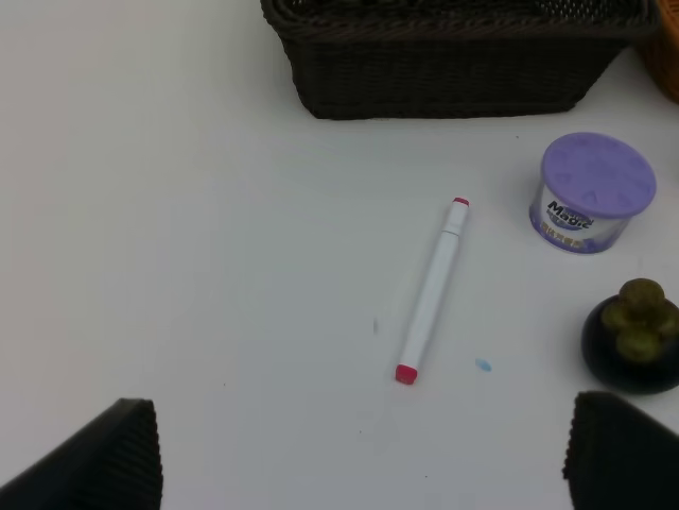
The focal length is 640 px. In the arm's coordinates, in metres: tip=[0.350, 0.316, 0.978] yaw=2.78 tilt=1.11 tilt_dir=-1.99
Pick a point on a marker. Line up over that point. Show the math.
Marker: pixel (433, 290)
Where the gripper would land: below the image
Offset right in the image ≈ 0.108 m
Offset up in the image ≈ 0.275 m
Image right, in the arm's axes = (cos(yaw), sin(yaw)) = (cos(2.78), sin(2.78)) = (-0.935, 0.354)
Image up, in the arm's axes = (-sin(yaw), cos(yaw)) = (-0.354, -0.935)
Move = offset right × image right + offset up × image up = 0.108 × (-0.935, 0.354) + 0.275 × (-0.354, -0.935) = (-0.198, -0.219) m
Target = tip + move = (0.350, 0.316) + (-0.198, -0.219) = (0.152, 0.097) m
Distance to move = √((-0.198)² + (-0.219)²) = 0.295 m
Already lined up (within 0.02 m)? 0.295 ≥ 0.02, so no
